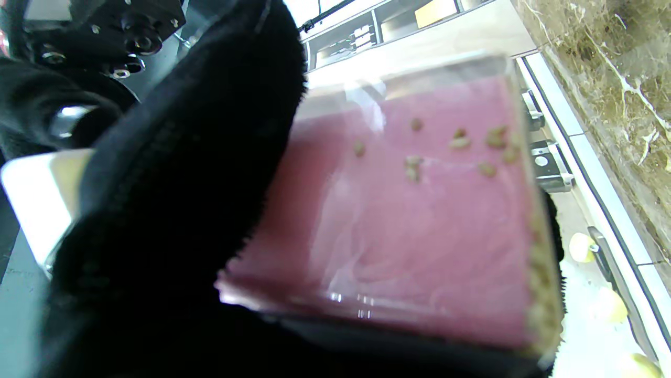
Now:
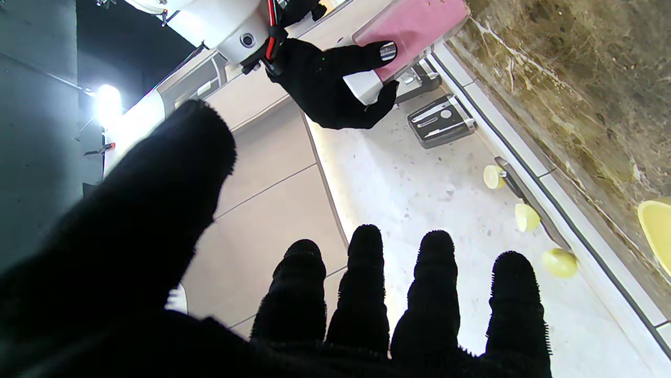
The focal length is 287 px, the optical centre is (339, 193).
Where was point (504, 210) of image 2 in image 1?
[586, 288]
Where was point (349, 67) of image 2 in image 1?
moved
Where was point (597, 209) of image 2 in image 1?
out of view
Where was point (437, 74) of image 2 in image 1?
[541, 115]
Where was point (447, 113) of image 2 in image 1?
[543, 161]
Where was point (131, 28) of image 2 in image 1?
out of view
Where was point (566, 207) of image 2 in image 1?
[664, 309]
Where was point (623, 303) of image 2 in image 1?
out of view
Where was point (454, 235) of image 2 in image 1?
hidden
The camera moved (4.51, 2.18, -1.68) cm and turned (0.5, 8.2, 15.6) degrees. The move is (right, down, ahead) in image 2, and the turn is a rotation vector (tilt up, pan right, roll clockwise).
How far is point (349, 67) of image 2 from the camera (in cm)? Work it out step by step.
Match in image 1: it moved, so can't triangulate
Depth ≈ 26.3 cm
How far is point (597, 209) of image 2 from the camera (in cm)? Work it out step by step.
Match in image 1: out of view, so can't triangulate
Depth ≈ 37.2 cm
